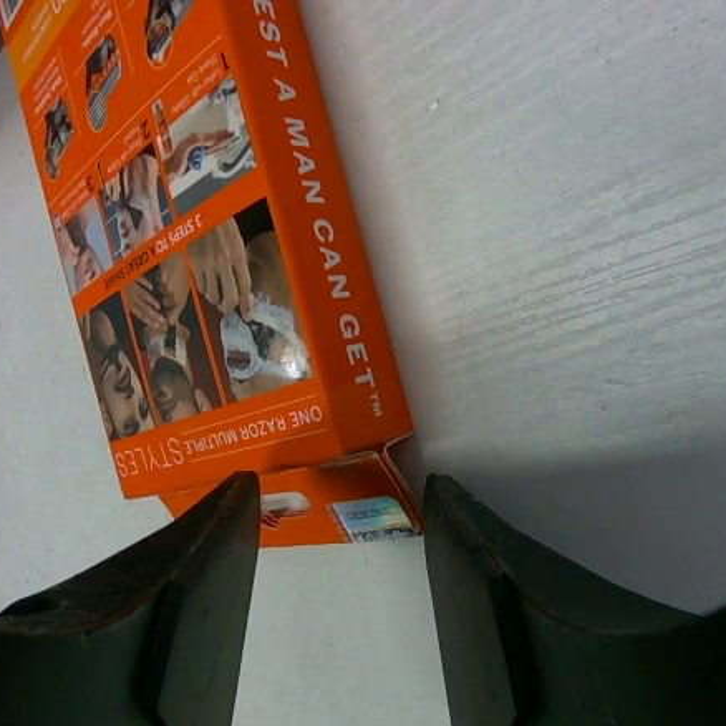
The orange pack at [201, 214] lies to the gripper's left.
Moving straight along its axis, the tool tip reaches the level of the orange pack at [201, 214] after 4.7 cm.
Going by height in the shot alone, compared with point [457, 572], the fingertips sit higher.
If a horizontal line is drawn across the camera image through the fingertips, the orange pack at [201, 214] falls above it.
